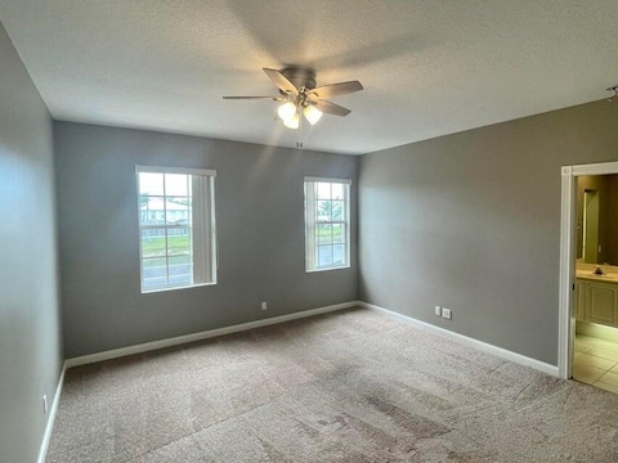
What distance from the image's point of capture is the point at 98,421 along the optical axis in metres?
2.83

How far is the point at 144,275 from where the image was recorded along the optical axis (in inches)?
170

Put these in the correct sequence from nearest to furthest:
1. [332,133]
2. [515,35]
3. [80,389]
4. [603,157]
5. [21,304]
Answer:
[515,35]
[21,304]
[603,157]
[80,389]
[332,133]

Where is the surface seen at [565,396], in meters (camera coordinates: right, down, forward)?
(2.27, 1.46, 2.74)

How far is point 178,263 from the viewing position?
4.53 metres

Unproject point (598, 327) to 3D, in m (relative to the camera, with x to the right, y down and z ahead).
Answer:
(3.77, 1.25, 4.01)

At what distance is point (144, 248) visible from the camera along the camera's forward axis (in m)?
4.32

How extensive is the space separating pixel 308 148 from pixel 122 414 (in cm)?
393

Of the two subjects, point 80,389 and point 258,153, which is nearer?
point 80,389

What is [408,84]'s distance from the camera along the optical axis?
255 cm

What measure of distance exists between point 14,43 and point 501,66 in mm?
2992

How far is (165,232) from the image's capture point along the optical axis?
443 cm

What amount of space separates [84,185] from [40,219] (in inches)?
45.8

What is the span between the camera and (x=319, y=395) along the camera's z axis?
303 cm

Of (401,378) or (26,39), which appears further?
(401,378)

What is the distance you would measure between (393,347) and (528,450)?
1.91 meters

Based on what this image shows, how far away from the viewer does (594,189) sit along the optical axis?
13.5ft

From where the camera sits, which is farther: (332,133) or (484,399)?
(332,133)

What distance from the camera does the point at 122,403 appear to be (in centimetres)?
308

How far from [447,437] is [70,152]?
446 centimetres

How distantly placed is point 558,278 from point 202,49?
3.57 metres

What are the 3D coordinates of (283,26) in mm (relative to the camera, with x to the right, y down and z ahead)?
(-123, -1096, 1815)

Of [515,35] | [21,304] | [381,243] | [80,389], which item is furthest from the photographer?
[381,243]
